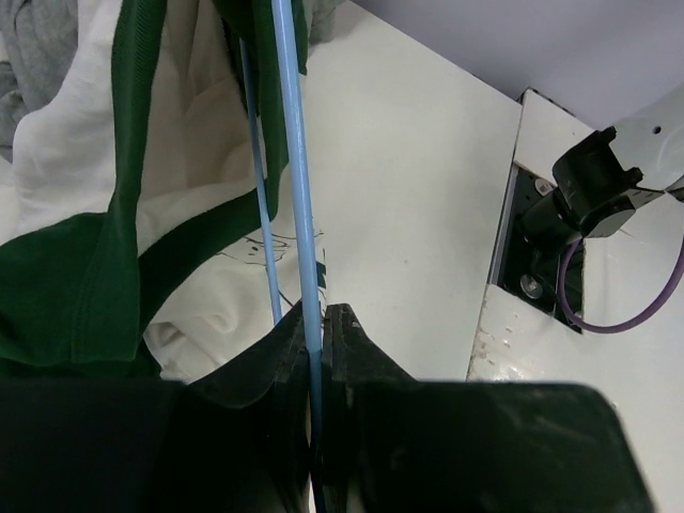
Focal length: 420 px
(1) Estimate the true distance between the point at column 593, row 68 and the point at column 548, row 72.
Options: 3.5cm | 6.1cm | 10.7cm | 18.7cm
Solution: 6.1cm
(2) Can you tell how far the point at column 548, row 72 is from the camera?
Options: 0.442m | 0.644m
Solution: 0.644m
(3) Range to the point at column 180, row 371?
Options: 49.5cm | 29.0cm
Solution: 29.0cm
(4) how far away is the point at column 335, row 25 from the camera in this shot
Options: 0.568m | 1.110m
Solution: 0.568m
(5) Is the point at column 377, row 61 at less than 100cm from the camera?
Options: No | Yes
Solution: Yes
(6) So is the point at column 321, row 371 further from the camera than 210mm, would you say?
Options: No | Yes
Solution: No
